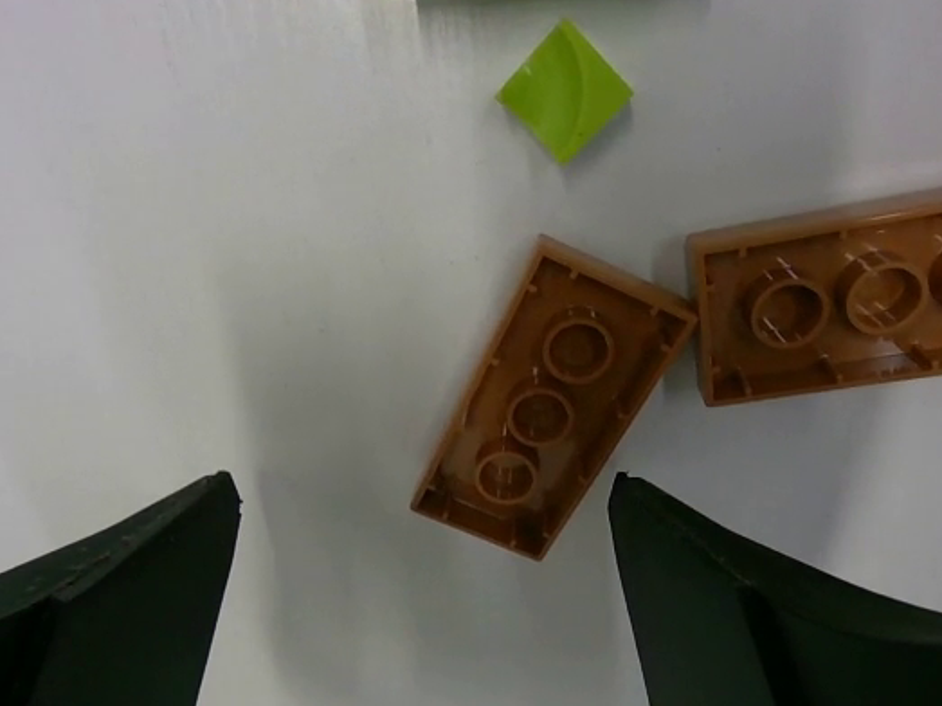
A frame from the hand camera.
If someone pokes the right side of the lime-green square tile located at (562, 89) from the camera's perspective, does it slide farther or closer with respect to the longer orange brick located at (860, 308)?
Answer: farther
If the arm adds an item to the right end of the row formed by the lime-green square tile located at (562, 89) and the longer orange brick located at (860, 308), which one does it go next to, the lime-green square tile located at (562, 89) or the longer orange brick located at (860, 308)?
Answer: the longer orange brick
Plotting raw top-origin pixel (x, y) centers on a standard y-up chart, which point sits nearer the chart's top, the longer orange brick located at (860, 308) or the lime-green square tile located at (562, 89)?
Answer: the longer orange brick
